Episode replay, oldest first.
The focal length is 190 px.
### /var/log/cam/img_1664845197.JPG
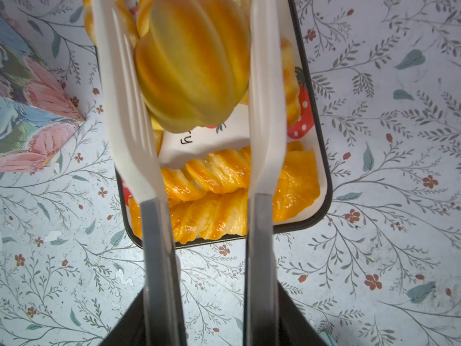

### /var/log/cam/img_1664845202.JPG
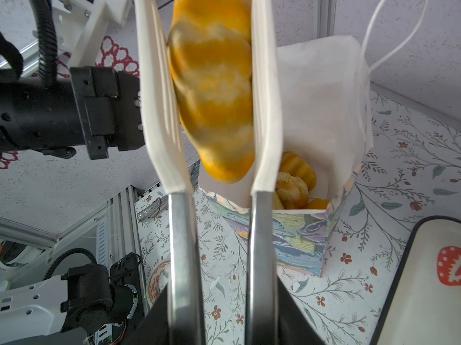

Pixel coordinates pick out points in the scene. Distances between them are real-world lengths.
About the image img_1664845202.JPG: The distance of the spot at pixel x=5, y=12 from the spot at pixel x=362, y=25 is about 71.4 centimetres.
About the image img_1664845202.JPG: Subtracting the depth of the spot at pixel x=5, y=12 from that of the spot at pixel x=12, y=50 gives -16.4 centimetres.
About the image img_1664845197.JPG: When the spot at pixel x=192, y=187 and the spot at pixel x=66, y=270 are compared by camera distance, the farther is the spot at pixel x=66, y=270.
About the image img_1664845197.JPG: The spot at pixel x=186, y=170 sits 22.9 centimetres from the camera.
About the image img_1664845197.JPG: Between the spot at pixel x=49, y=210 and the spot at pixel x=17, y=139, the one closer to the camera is the spot at pixel x=17, y=139.
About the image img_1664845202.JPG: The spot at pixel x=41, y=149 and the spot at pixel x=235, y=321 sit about 36.7 centimetres from each other.
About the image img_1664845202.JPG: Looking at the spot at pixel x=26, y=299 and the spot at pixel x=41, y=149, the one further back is the spot at pixel x=26, y=299.
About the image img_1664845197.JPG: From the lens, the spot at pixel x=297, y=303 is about 25.5 centimetres away.
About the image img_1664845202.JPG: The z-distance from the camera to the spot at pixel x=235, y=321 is 34.6 centimetres.
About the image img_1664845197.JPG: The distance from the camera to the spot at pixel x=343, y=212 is 25.0 centimetres.
